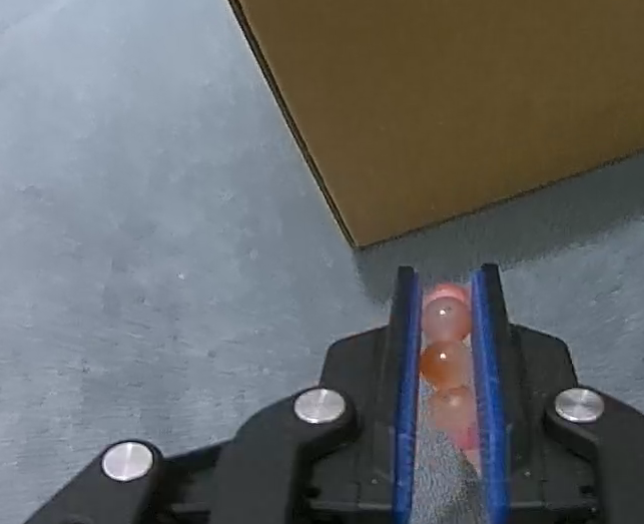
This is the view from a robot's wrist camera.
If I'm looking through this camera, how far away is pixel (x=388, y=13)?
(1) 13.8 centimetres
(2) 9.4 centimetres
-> (1)
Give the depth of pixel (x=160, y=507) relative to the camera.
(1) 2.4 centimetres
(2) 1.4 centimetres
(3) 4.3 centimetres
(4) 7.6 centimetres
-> (4)
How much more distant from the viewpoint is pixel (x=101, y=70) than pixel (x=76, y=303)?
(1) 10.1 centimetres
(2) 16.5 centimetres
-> (1)
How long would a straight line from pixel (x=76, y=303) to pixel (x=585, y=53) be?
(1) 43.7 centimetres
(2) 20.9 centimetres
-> (2)
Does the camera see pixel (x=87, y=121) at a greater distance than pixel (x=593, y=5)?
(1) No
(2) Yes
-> (2)
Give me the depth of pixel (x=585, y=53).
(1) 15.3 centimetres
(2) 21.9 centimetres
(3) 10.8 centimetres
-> (1)
